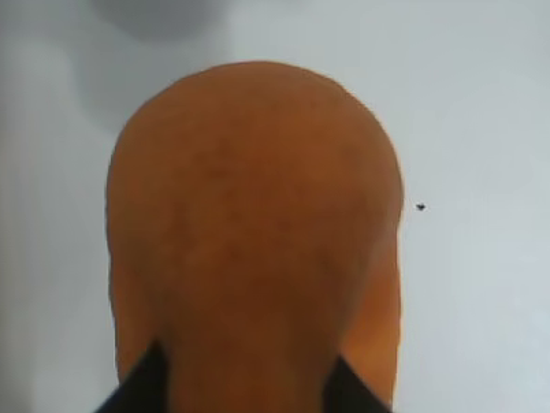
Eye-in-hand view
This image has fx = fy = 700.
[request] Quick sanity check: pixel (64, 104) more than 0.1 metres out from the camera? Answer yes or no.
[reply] yes
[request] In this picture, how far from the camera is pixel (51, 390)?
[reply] Approximately 0.334 metres.
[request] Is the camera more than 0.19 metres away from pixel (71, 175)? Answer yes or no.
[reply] yes
